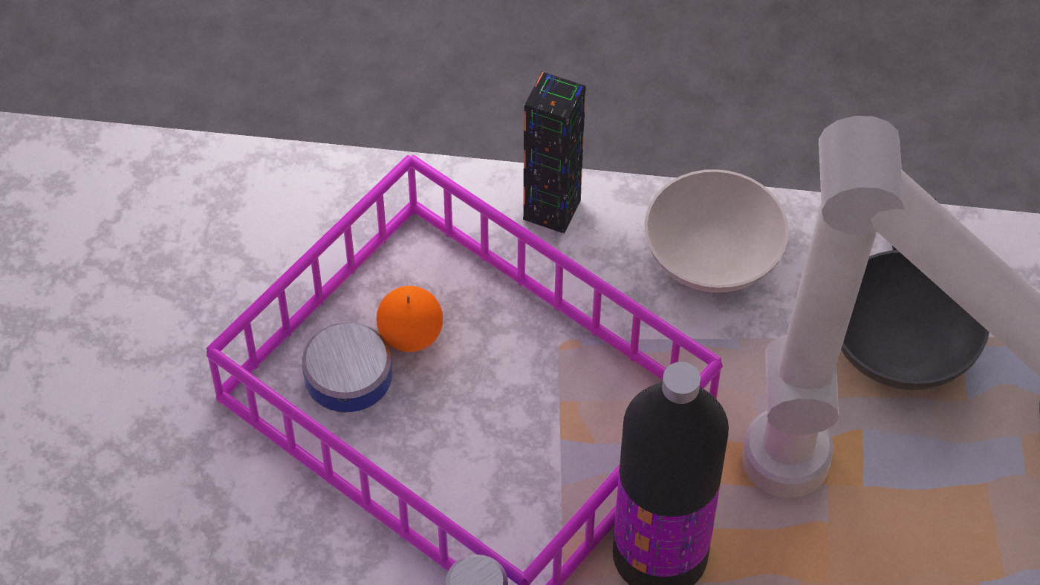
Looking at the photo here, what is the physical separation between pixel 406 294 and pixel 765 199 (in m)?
0.377

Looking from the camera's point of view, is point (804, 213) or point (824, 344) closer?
point (824, 344)

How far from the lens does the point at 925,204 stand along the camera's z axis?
5.674 feet

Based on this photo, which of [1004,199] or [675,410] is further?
[1004,199]

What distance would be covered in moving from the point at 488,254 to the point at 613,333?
153 millimetres

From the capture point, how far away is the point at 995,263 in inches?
68.20

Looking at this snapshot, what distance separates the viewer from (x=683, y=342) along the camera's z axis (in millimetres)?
2095

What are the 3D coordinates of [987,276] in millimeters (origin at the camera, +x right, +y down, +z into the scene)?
(357, -12, 1727)

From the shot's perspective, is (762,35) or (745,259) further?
(762,35)

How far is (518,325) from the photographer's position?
221.1 cm

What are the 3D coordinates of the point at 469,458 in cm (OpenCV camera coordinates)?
(-4.8, 15.6, 213.0)

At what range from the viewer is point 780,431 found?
6.706 feet

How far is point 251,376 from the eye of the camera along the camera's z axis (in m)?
2.073

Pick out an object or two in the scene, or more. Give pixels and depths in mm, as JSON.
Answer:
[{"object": "bottle", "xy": [668, 480], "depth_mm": 1870}]

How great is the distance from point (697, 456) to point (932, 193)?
158.9cm

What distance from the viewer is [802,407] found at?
6.492 feet

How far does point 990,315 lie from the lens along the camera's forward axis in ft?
5.690

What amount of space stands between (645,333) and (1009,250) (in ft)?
1.248
